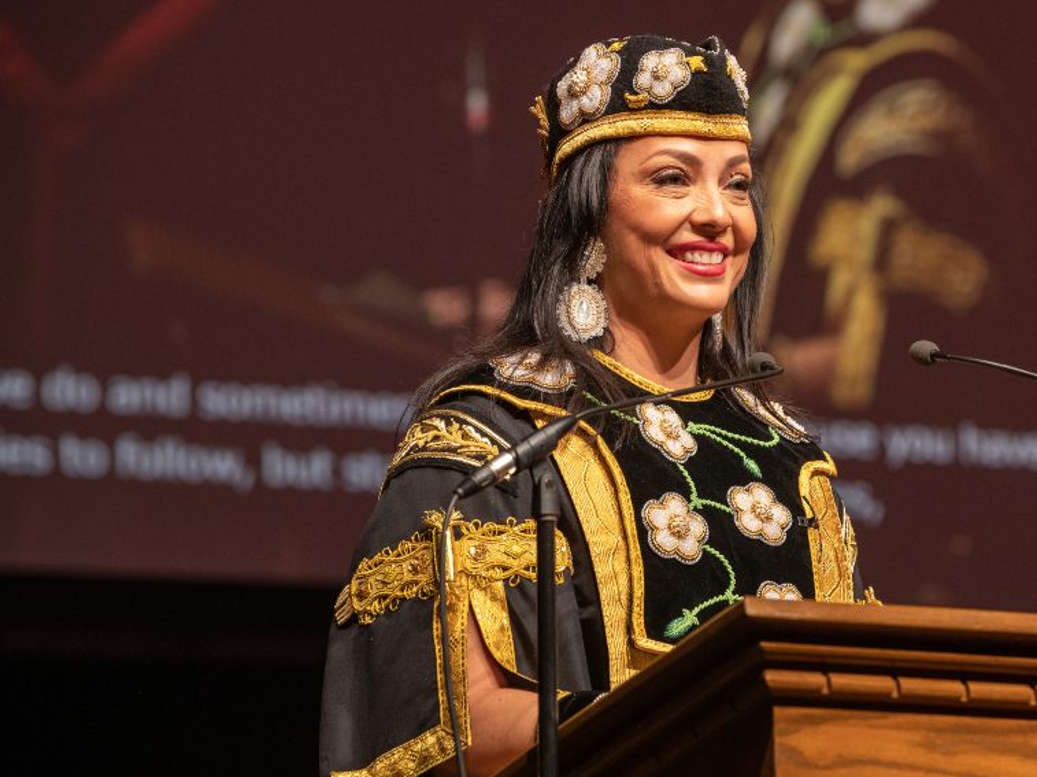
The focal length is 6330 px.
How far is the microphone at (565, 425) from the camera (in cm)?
525.7
